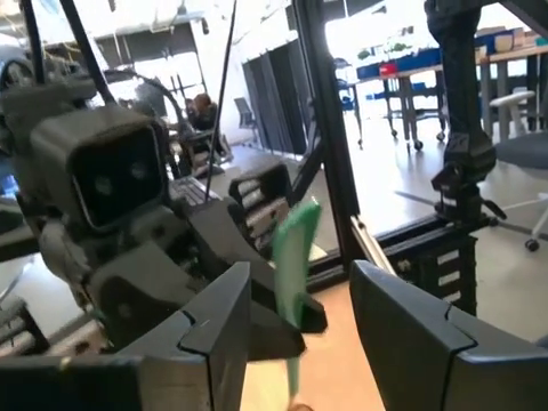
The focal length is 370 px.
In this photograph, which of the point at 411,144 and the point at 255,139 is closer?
the point at 411,144

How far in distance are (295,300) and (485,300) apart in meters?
1.998

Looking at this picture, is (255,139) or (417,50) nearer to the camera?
(417,50)

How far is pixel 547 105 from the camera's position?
2503 mm

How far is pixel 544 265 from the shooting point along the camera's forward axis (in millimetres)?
1964

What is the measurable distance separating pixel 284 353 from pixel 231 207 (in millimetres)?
97

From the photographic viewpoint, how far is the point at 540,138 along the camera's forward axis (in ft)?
8.120

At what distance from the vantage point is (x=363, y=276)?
0.095m

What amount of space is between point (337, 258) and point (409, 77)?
377.1 centimetres

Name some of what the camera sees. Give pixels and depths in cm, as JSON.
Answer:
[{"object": "green handle", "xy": [293, 268], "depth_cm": 11.0}]

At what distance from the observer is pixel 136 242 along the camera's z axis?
0.568 ft

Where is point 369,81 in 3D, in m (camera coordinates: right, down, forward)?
(1.108, -1.443, 4.354)

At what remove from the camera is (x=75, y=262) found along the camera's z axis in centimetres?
17.4

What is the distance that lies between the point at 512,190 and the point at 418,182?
2.406 ft

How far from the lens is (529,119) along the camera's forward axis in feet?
9.443

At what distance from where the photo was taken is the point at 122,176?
174 mm

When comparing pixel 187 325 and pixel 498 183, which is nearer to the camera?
pixel 187 325

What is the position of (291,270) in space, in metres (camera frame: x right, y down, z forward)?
(0.005, 0.019, 0.110)
